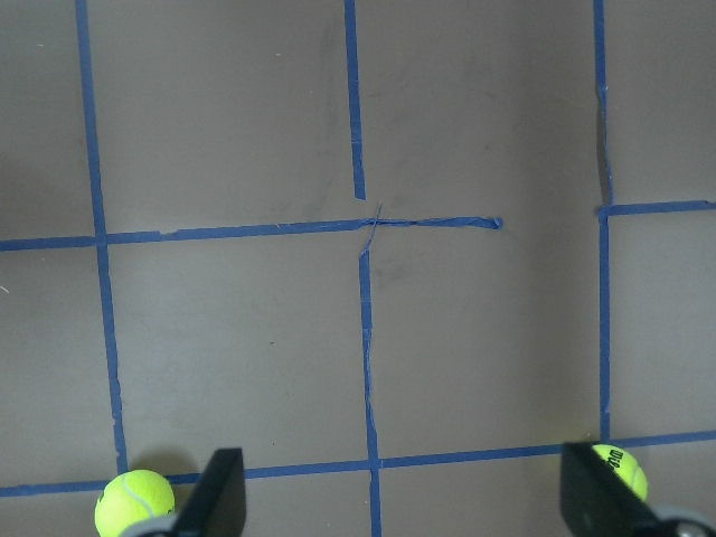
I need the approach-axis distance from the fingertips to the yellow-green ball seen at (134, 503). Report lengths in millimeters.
271 mm.
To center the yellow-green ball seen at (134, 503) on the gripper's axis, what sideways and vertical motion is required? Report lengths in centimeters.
The gripper should go 21.0 cm left and 17.5 cm down.
